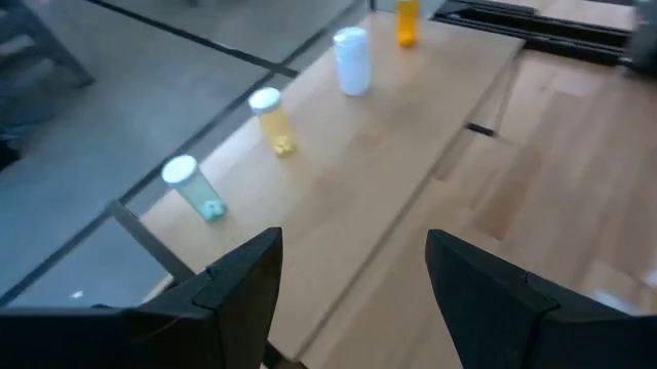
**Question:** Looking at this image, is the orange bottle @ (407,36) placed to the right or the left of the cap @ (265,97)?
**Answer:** right

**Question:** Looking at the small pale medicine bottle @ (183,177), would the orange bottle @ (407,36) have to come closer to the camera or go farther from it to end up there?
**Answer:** closer

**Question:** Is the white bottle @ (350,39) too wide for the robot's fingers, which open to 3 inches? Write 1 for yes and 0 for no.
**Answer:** 0

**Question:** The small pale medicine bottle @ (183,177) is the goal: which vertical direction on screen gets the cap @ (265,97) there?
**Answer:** down

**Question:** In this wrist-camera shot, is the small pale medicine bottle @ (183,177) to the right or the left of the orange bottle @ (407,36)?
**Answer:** left

